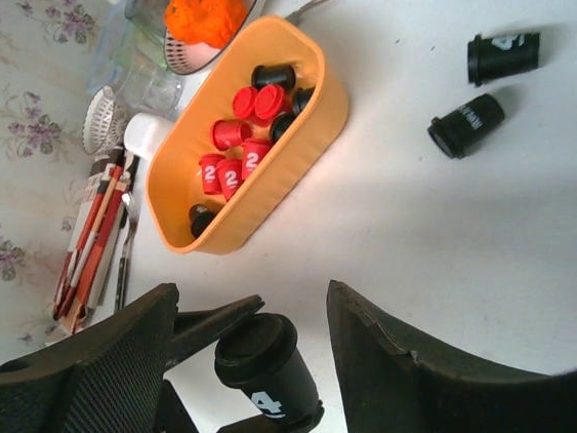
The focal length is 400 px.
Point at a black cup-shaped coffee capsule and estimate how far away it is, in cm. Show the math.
Location: (500, 56)
Edge pixels: (503, 36), (504, 76)
Size in the image = sqrt((504 - 503)**2 + (76 - 36)**2) = 40 px
Actual size ~ 2.6 cm
Distance = focal length * actual size / size in the image = 400 * 2.6 / 40 = 26.0 cm
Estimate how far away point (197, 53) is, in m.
0.58
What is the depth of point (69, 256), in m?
0.72
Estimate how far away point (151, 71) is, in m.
0.57
